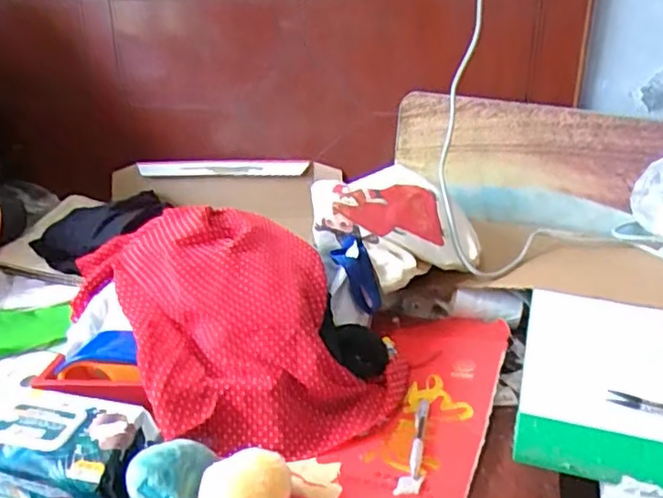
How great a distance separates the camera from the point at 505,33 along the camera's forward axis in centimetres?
99.1

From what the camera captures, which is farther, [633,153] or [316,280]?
[633,153]

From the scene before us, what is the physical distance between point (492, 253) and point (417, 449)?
470 mm

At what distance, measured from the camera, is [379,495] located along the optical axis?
2.000 feet

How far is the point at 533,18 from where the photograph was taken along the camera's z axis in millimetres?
985

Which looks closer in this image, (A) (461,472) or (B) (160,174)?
(A) (461,472)

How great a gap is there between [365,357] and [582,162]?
1.666 feet

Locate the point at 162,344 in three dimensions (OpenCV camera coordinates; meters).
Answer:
(-0.201, 0.113, 0.718)

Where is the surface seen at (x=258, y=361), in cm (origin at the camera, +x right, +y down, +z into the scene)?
(-8.6, 13.2, 71.4)

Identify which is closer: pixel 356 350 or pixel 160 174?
pixel 356 350

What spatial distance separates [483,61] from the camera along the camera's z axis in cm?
100.5

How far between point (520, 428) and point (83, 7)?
49.90 inches

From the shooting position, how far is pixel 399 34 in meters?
1.108

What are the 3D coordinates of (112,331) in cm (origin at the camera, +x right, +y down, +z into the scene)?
(-27.4, 10.3, 75.4)

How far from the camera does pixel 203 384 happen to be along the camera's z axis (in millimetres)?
681

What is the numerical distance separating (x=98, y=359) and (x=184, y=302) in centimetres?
11.9

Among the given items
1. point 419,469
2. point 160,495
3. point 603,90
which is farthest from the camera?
point 603,90

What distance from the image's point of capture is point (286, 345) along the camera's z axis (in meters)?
0.694

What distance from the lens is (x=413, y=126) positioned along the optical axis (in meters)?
1.059

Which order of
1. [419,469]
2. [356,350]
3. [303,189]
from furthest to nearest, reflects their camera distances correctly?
[303,189]
[356,350]
[419,469]

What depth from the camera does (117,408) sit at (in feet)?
2.163

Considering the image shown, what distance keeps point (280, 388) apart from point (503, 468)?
0.253 meters

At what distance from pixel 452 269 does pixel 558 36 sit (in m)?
0.446
